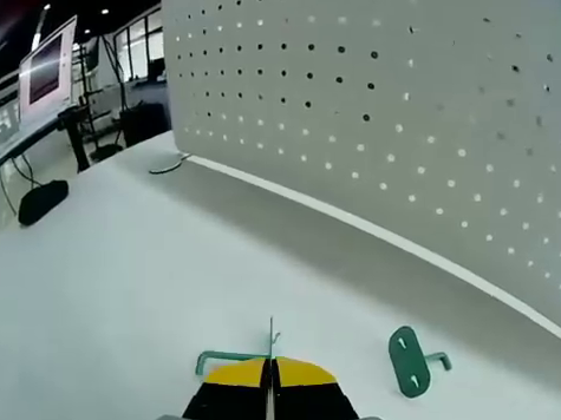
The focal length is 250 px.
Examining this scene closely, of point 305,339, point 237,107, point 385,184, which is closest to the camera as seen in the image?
point 305,339

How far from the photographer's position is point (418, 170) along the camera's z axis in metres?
0.170

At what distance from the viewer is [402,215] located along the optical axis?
19.5 centimetres

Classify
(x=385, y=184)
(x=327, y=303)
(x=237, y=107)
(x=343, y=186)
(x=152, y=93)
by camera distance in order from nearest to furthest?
(x=327, y=303) < (x=385, y=184) < (x=343, y=186) < (x=237, y=107) < (x=152, y=93)

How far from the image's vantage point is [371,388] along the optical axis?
0.109 metres

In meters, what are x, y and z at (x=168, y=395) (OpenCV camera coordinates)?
(-0.063, 0.102, 0.100)

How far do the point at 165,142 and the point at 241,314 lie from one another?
380mm

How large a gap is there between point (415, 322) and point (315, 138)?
168 millimetres

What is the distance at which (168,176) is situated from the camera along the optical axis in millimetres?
304

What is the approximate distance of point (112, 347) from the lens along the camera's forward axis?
118mm

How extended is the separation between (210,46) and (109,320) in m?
0.274

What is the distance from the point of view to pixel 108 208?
0.247 meters

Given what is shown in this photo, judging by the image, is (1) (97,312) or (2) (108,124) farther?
(2) (108,124)

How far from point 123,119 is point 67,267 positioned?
2.524 metres

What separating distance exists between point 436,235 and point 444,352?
96 millimetres

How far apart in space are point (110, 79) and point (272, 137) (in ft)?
17.598

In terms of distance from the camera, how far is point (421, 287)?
169mm

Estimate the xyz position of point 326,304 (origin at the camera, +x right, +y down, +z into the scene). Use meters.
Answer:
(0.032, 0.063, 0.158)

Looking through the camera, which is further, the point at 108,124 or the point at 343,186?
the point at 108,124

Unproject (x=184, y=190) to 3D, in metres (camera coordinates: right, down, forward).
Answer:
(-0.110, -0.024, 0.273)

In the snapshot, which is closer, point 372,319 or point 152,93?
point 372,319

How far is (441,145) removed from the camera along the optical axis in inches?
5.89

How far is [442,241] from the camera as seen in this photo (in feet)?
0.589
